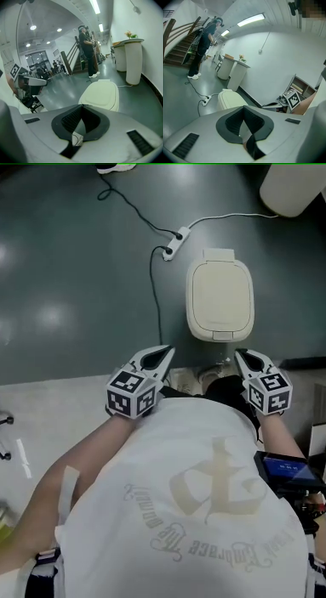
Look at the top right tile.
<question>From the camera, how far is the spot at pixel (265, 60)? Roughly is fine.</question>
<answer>around 117 cm</answer>
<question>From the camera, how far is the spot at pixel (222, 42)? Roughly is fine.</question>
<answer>around 420 cm</answer>
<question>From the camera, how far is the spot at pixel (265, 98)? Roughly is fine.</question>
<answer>around 109 cm</answer>
